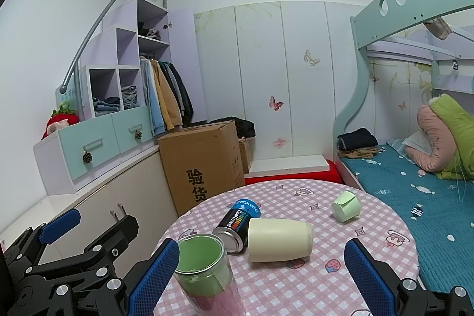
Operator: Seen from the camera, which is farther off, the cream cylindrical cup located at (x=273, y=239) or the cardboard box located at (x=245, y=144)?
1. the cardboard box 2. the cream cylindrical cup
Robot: 1
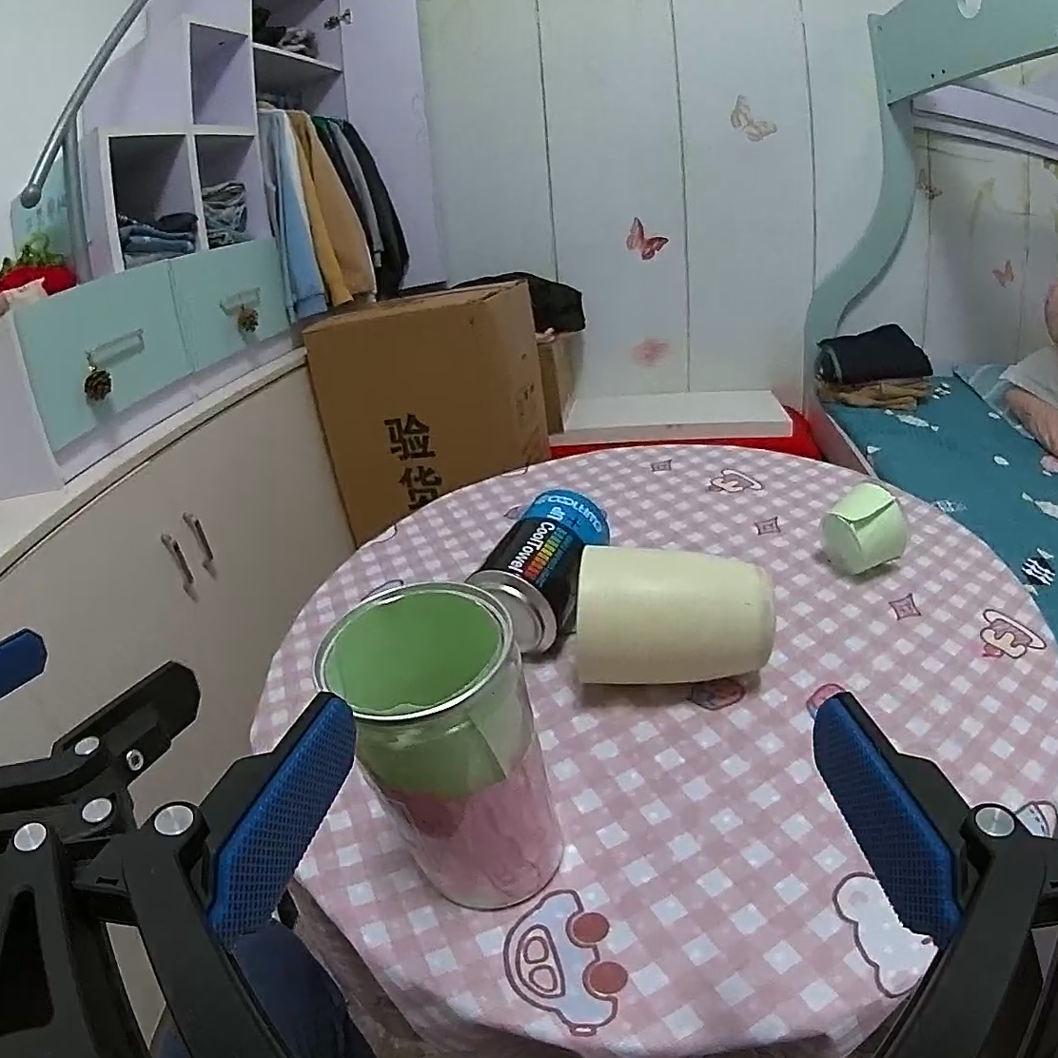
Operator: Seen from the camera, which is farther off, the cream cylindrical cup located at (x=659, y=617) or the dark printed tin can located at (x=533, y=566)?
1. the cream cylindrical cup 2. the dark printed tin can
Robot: 2
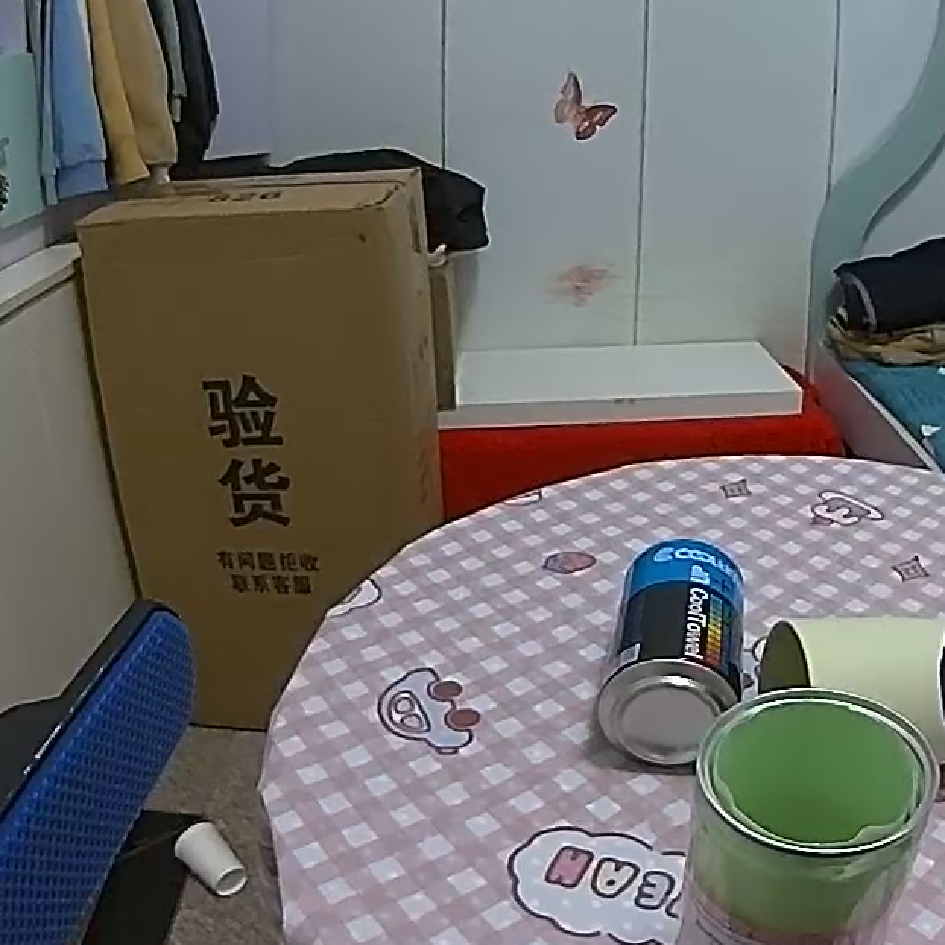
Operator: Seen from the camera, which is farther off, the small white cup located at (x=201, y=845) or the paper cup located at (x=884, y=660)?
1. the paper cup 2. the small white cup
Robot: 2
